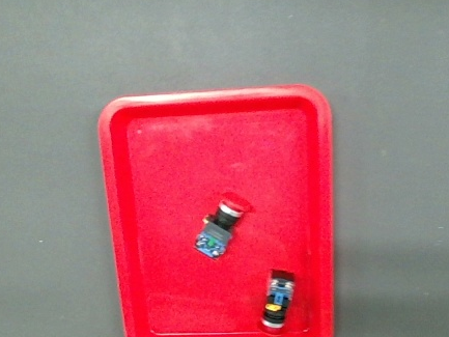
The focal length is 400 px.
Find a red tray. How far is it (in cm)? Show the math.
Position in the image: (178, 150)
Edge pixels: (112, 232), (332, 220)
Apparent size = √((332 − 112)² + (232 − 220)²) = 220 px
Physical size ≈ 26.8 cm
Depth = focal length × physical size ÷ apparent size = 400 × 26.8 ÷ 220 = 48.7 cm
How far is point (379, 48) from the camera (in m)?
0.453
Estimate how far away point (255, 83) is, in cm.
47.0
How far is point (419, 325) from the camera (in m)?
0.519
